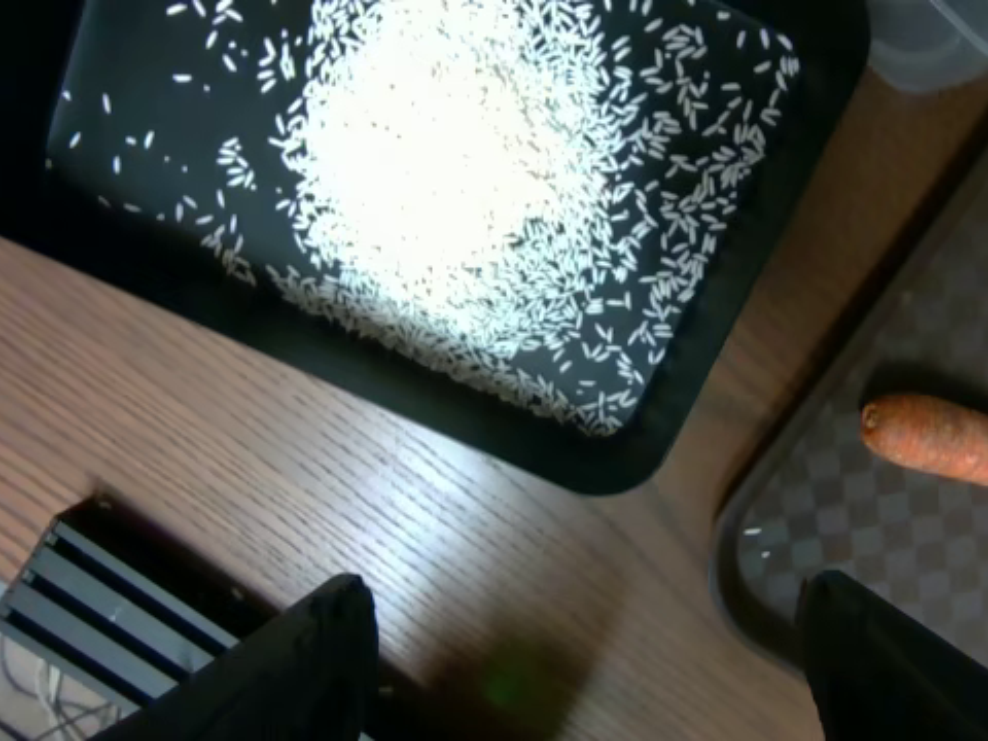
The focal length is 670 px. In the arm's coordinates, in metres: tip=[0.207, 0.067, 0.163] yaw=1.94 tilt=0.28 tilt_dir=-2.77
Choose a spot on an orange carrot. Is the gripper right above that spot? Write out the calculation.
Orange carrot: pixel (927, 433)
Spot straight below the gripper: (579, 382)
Gap right in the image ≈ 0.125 m
Gap up in the image ≈ -0.012 m
Image right, in the arm's axes = (cos(yaw), sin(yaw)) = (cos(1.94), sin(1.94)) = (-0.361, 0.933)
Image up, in the arm's axes = (-sin(yaw), cos(yaw)) = (-0.933, -0.361)
Move = gap right · image right + gap up · image up = 0.125 · (-0.361, 0.933) + (-0.012) · (-0.933, -0.361) = (-0.034, 0.121) m
Target = tip + move = (0.207, 0.067) + (-0.034, 0.121) = (0.173, 0.188) m
Distance to move = √((-0.034)² + 0.121²) = 0.126 m
Lined up (within 0.02 m)? 0.126 ≥ 0.02, so no
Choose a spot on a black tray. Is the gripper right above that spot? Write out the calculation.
Black tray: pixel (3, 42)
Spot straight below the gripper: (579, 382)
Gap right in the image ≈ -0.198 m
Gap up in the image ≈ 0.118 m
Image right, in the arm's axes = (cos(yaw), sin(yaw)) = (cos(1.94), sin(1.94)) = (-0.361, 0.933)
Image up, in the arm's axes = (-sin(yaw), cos(yaw)) = (-0.933, -0.361)
Move = gap right · image right + gap up · image up = -0.198 · (-0.361, 0.933) + 0.118 · (-0.933, -0.361) = (-0.039, -0.227) m
Target = tip + move = (0.207, 0.067) + (-0.039, -0.227) = (0.168, -0.160) m
Distance to move = √((-0.039)² + (-0.227)²) = 0.230 m
Lined up (within 0.02 m)? 0.230 ≥ 0.02, so no
